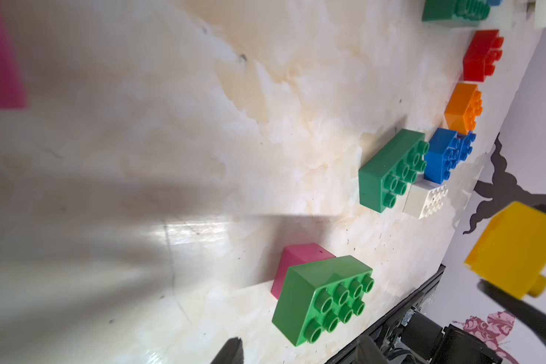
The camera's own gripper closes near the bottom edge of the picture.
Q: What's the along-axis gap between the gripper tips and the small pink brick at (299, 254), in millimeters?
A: 56 mm
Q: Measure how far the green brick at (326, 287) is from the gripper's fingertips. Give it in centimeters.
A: 3.3 cm
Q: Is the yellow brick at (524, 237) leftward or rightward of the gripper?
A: right
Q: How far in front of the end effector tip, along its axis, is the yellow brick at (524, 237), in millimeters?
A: 20 mm
